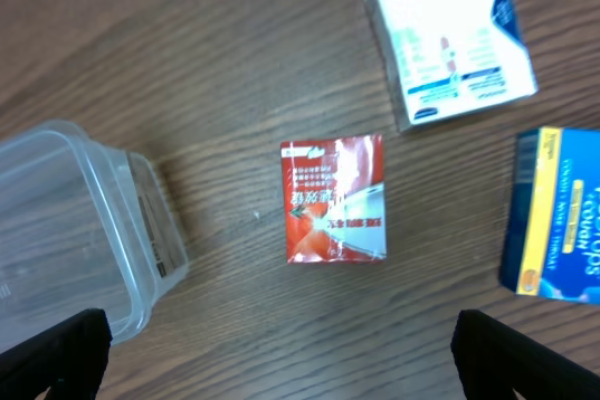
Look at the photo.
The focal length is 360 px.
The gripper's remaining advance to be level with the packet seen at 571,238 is 0.13 m.
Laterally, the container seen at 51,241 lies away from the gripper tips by 0.20 m left.
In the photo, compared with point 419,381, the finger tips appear higher.
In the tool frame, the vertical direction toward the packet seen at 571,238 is down.
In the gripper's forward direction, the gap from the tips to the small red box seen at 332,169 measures 0.17 m.
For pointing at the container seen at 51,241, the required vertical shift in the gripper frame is down.
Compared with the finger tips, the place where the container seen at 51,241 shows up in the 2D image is higher.
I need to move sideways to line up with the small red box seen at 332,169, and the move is 0.04 m right.
